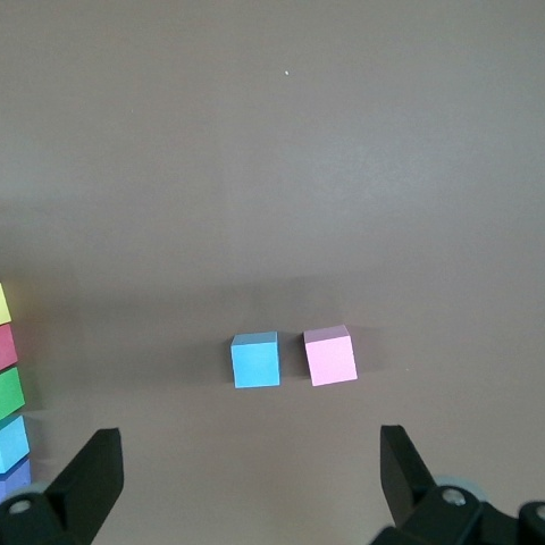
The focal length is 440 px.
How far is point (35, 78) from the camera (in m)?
0.609
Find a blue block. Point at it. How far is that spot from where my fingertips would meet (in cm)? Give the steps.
Where the fingertips would meet: pixel (252, 434), depth ≈ 16.4 cm
Blue block: pixel (253, 351), depth ≈ 58.7 cm
Forward = object depth − fingertip depth = 58.7 − 16.4 = 42.3 cm
Right of the fingertips ≈ -2.6 cm
Down from the fingertips ≈ 4.3 cm
Straight-line distance = √(forward² + right² + down²) = √(42.3² + (-2.6)² + 4.3²) = 42.6 cm
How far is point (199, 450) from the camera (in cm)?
66.9
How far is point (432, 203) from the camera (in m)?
0.609
